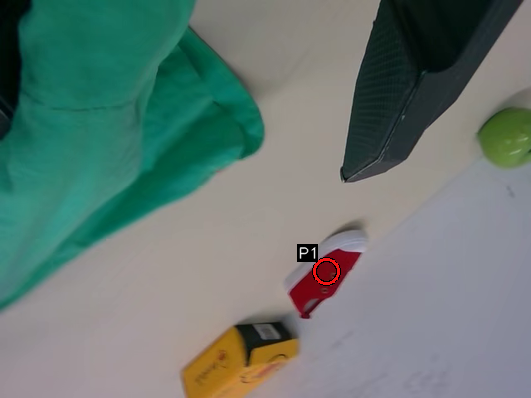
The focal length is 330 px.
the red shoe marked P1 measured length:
16.3 centimetres
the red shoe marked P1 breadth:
6.5 centimetres
